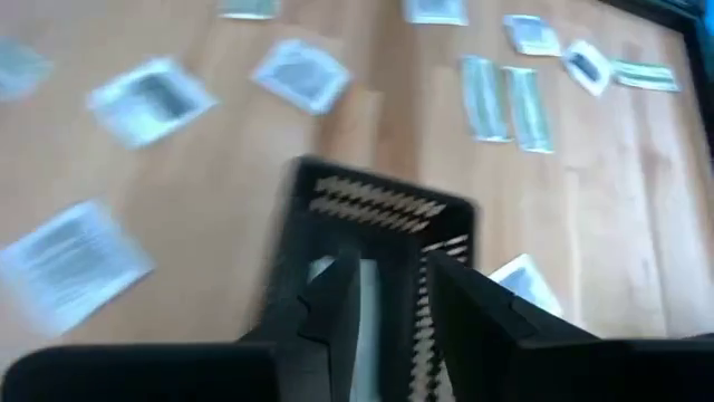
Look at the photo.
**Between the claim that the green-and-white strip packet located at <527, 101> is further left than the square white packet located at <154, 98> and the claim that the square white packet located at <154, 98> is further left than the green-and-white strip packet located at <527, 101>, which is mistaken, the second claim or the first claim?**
the first claim

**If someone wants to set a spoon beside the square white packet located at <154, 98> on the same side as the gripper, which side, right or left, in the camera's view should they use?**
right

